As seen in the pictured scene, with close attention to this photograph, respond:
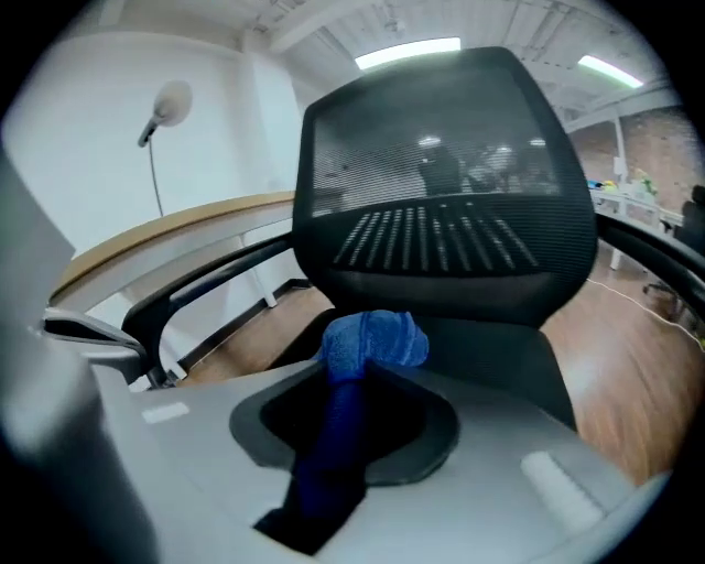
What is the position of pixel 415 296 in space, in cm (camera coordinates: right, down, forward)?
(12.1, 3.5, 29.2)

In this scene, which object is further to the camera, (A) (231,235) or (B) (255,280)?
(B) (255,280)

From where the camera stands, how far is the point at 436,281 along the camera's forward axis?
0.827 feet

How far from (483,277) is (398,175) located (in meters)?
0.199

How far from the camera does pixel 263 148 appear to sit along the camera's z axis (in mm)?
1093

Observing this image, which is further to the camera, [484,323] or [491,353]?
[484,323]

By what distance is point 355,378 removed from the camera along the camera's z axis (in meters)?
0.095

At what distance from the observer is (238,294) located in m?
1.199

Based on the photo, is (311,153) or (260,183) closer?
(311,153)

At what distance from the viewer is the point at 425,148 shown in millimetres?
199

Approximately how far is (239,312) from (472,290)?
1498 millimetres

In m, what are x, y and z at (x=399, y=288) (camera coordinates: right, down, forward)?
(0.089, 0.019, 0.295)

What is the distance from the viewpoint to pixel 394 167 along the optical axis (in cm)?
22.9

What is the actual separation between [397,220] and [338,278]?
0.515ft

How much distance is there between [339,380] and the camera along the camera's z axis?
3.75 inches

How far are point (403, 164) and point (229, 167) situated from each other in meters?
1.535

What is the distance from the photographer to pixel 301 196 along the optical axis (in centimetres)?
30.7
